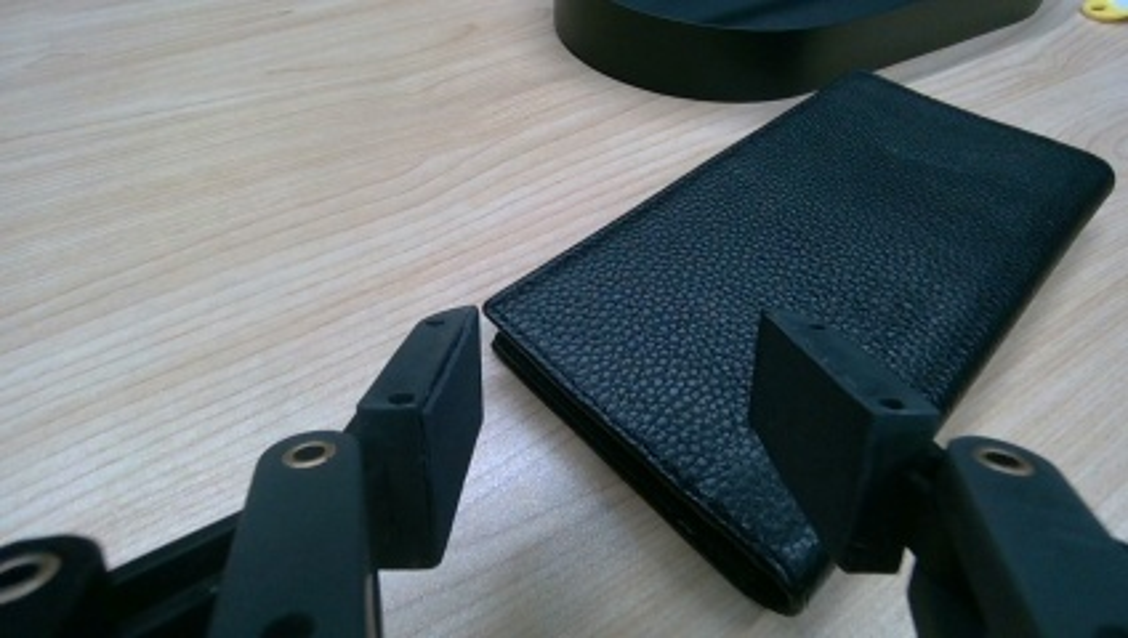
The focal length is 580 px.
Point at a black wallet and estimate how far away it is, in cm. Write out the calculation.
Location: (881, 219)
Edges: (670, 187), (955, 401)
Size in pixels = √((955 - 670)² + (401 - 187)²) = 356 px
True size ≈ 9.8 cm
Distance from the camera = focal length · true size / size in pixels = 580 · 9.8 / 356 = 16.0 cm
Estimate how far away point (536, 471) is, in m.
0.136
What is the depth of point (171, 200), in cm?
19.3
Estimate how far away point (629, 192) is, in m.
0.202
